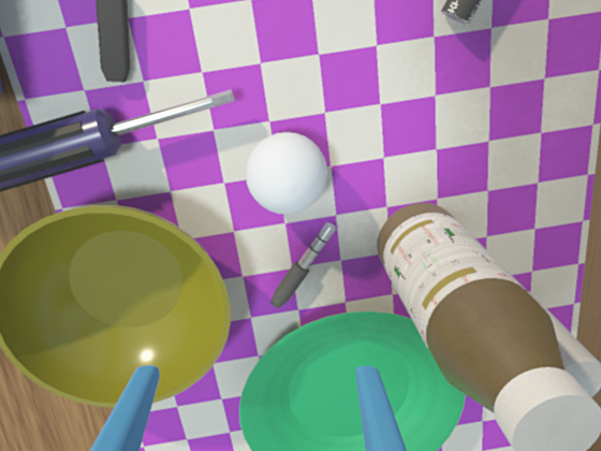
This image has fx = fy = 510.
In the real scene, the screwdriver at (53, 147) and the plate at (321, 395) are separated by 217mm, point to point.
The nearer to the camera, of the bowl at (107, 303) and the plate at (321, 395), is the bowl.
The plug at (301, 268) is farther from the camera than the bottle at (487, 334) by 97mm.
